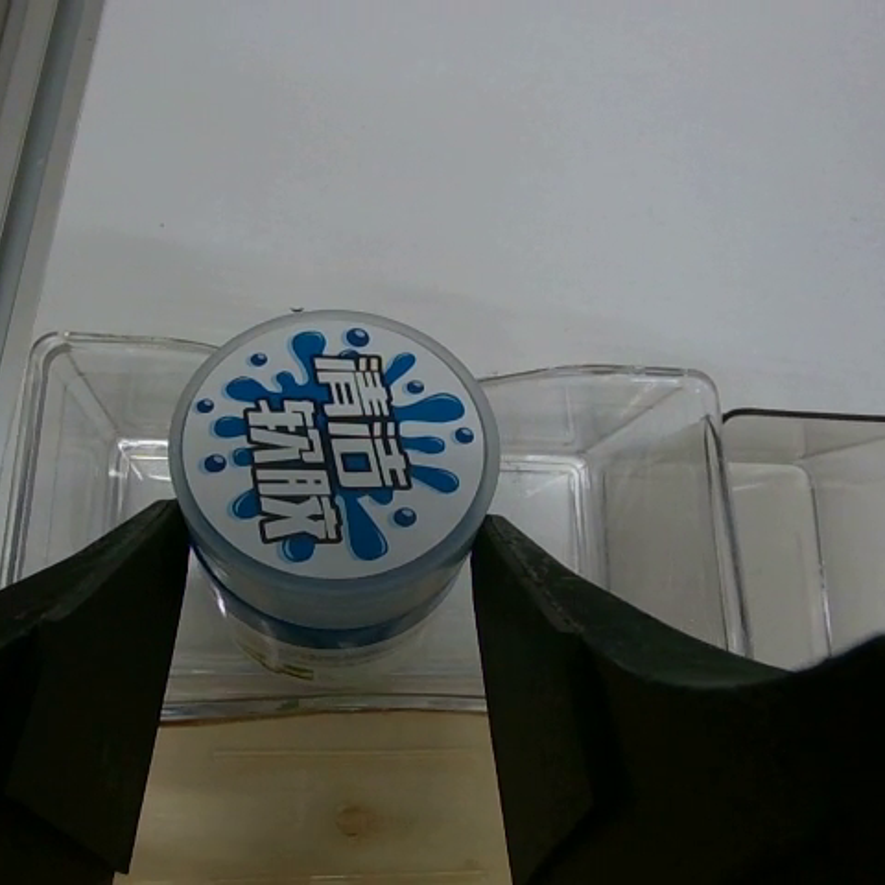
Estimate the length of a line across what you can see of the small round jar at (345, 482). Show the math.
Real size: about 5.8 cm
Opposite edges: (191, 540), (495, 426)
Size in pixels = sqrt((495 - 191)^2 + (540 - 426)^2) = 325 px
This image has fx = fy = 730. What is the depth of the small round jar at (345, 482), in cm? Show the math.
Distance from the camera = focal length * real size / size in pixels = 730 * 5.8 / 325 = 13.0 cm
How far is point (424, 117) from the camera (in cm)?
25.4
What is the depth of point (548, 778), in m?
0.088
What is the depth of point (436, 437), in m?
0.132
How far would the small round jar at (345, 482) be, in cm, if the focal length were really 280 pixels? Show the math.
Distance from the camera = focal length * real size / size in pixels = 280 * 5.8 / 325 = 5.0 cm
